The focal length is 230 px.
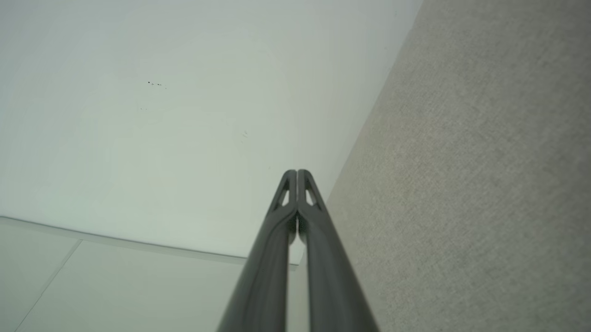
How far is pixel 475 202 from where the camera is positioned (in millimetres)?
165

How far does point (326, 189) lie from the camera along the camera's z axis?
0.753 meters

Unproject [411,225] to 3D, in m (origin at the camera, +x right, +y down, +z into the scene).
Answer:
(0.118, 0.062, 0.226)

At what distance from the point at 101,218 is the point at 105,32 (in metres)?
0.754

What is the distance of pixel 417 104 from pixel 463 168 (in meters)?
0.109

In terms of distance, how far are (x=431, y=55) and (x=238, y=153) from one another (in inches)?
21.99

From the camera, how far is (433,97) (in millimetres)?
236

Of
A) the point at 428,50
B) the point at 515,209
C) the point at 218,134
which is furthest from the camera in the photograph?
the point at 218,134

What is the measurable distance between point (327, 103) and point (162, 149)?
0.517m

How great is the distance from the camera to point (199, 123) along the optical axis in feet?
2.110

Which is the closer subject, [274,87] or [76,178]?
[274,87]

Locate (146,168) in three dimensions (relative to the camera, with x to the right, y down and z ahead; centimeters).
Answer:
(-48.8, 1.9, 73.5)

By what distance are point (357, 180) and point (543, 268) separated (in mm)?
274

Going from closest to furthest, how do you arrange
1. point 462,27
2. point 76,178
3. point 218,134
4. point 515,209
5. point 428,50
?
point 515,209 < point 462,27 < point 428,50 < point 218,134 < point 76,178

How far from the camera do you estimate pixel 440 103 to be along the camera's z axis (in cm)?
22.2

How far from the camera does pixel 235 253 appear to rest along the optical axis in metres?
0.984

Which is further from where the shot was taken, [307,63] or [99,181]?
[99,181]

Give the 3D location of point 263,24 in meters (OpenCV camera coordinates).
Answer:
(-0.068, -0.308, 0.495)

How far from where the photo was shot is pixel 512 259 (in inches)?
5.31

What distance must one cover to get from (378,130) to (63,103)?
2.797 ft

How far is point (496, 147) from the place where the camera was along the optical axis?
6.20 inches

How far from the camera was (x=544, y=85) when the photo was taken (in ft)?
0.436

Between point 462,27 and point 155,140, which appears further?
point 155,140
